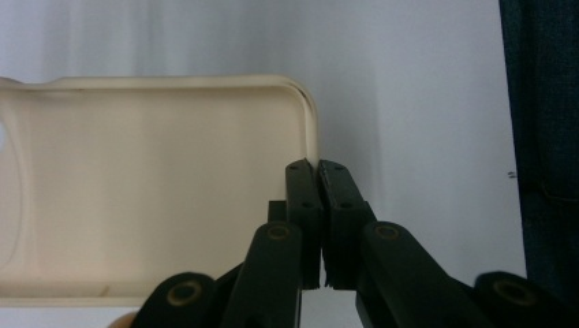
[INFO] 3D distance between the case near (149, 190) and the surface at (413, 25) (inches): 5.8
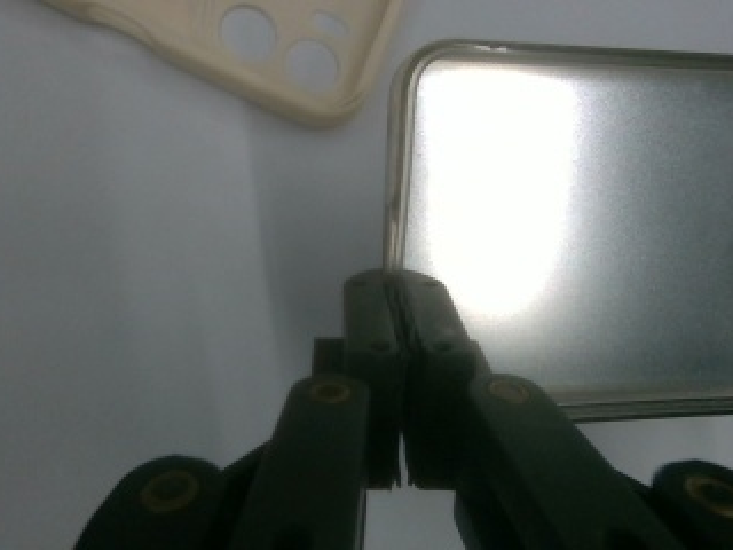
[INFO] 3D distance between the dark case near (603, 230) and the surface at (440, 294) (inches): 1.6
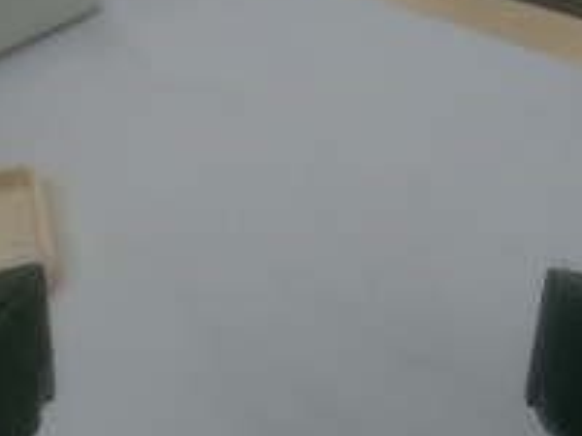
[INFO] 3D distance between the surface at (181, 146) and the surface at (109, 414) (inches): 5.8
